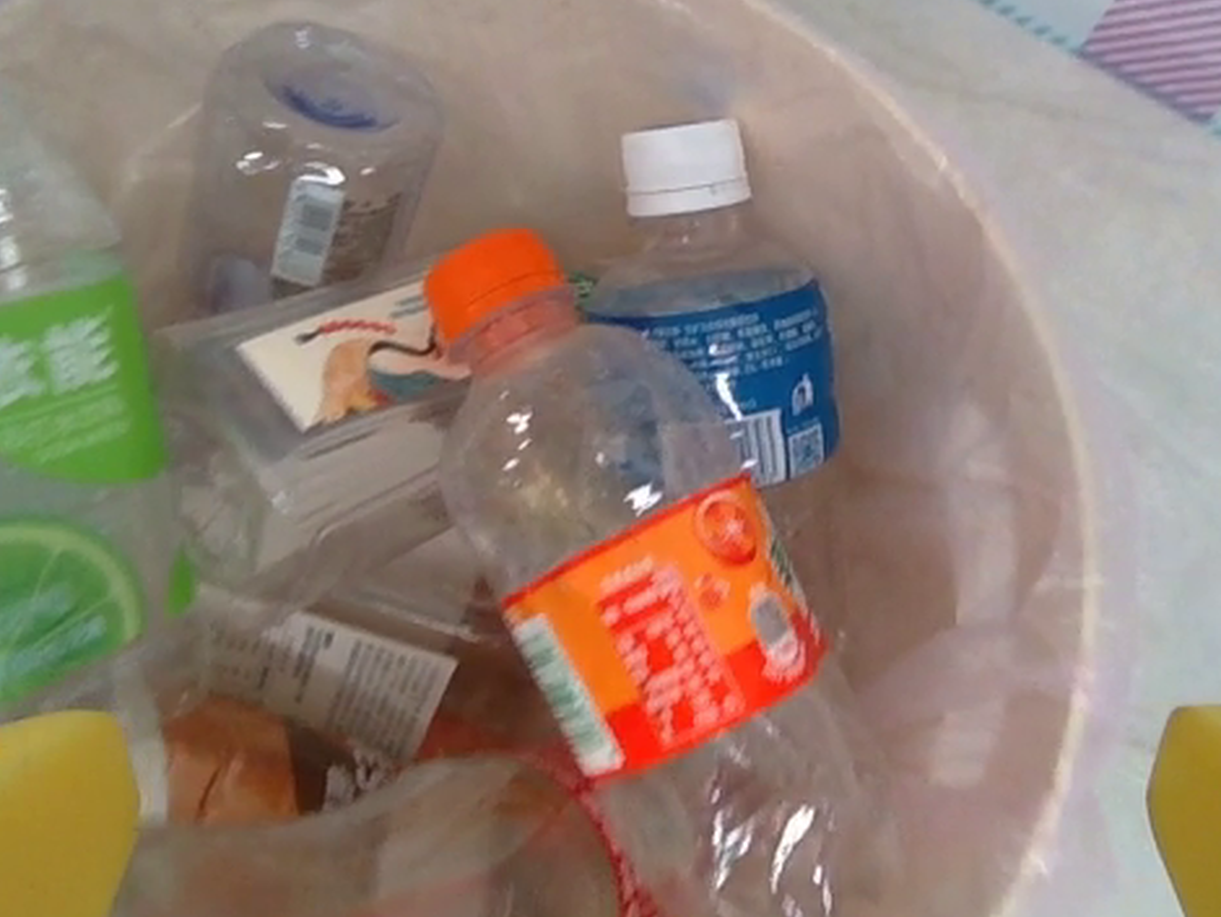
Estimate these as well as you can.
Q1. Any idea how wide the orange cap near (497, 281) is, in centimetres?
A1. Close to 1.6cm.

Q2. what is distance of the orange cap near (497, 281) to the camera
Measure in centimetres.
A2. The depth is 21.2cm.

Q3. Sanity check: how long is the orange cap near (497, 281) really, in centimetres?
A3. I make the orange cap near (497, 281) about 2.8cm.

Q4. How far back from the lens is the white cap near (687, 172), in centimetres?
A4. 24.0cm, roughly.

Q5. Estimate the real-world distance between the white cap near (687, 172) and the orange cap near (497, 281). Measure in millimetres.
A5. It's about 57mm.

